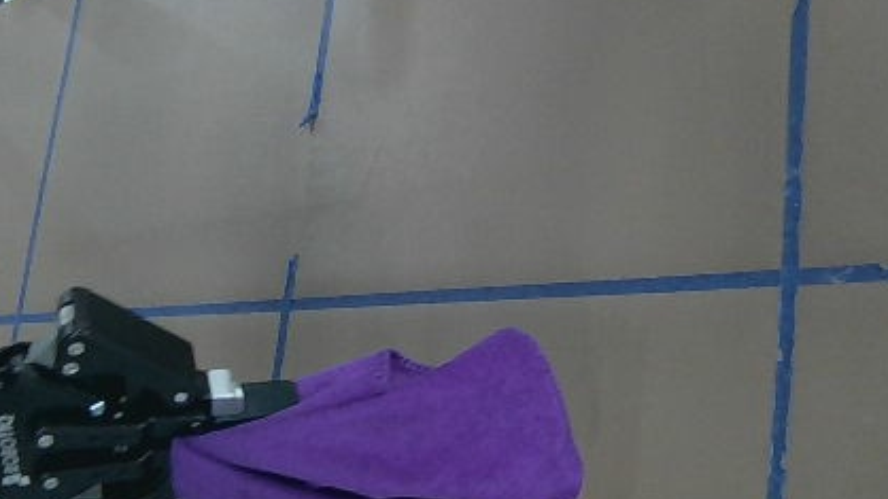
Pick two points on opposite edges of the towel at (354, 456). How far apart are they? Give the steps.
True size ≈ 17.2 cm
Opposite edges: (176, 488), (567, 420)
Apparent size = √((567 - 176)² + (488 - 420)²) = 397 px
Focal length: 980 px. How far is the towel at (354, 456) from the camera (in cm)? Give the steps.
Distance from the camera = focal length · true size / apparent size = 980 · 17.2 / 397 = 42.5 cm
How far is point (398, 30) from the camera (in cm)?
78.6
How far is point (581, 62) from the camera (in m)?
0.672
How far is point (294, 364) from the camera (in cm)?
78.2
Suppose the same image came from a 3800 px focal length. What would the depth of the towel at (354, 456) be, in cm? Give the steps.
Distance from the camera = focal length · true size / apparent size = 3800 · 17.2 / 397 = 164.6 cm
